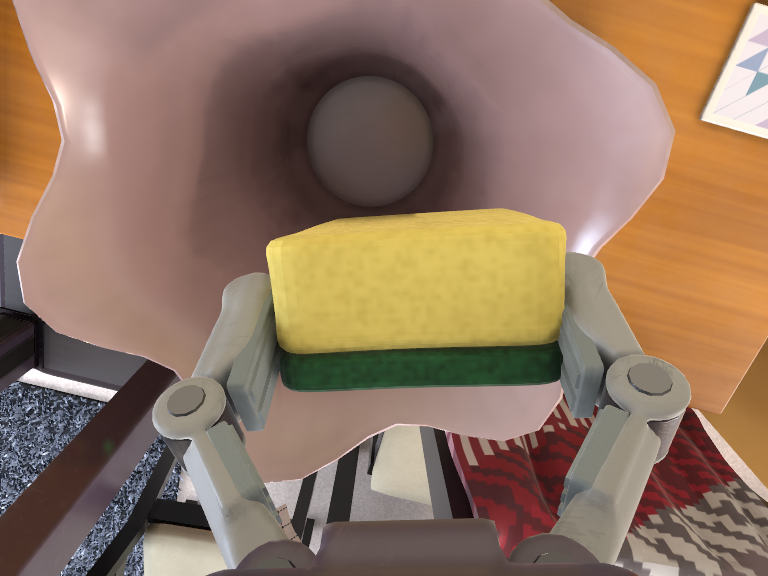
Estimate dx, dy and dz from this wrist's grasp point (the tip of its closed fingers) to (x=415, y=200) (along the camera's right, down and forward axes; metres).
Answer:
(0.021, -0.077, 0.321)

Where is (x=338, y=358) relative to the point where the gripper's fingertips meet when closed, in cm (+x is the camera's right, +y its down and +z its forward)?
(-1.5, 1.1, -1.5)

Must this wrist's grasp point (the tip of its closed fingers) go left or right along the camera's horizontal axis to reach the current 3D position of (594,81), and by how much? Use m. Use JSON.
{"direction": "right", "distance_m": 0.071}

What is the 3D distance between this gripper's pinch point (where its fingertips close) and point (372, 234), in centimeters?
2.5

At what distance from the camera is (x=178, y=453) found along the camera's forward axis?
9.3cm

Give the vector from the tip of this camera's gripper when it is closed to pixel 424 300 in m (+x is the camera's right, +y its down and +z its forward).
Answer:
(0.002, -0.001, -0.019)

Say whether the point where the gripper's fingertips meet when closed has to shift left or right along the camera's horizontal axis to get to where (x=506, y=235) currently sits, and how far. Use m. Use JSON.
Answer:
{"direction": "right", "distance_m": 0.017}

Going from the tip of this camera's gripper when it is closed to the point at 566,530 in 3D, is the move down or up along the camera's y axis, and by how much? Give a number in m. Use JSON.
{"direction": "down", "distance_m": 0.031}

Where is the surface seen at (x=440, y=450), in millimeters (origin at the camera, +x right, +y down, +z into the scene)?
(58, 166, 530)

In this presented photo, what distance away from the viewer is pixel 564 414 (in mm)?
584

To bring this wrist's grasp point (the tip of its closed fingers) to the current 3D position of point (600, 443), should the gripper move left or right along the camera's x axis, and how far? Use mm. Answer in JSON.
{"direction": "right", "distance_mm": 27}

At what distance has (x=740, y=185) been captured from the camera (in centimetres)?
50.8

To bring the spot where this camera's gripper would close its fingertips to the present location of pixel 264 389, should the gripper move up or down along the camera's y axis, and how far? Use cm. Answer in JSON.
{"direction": "down", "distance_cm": 1.8}

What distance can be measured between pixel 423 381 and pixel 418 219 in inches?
2.13

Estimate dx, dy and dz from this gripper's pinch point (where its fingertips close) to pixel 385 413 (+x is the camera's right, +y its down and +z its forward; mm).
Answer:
(-5, 59, 137)

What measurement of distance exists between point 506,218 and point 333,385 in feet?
0.18

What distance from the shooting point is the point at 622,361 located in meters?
0.09

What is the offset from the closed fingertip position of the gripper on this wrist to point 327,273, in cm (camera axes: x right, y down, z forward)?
(-1.7, -0.6, -1.9)

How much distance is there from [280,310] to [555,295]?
0.05 m

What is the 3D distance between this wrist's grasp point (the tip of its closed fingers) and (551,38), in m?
0.13
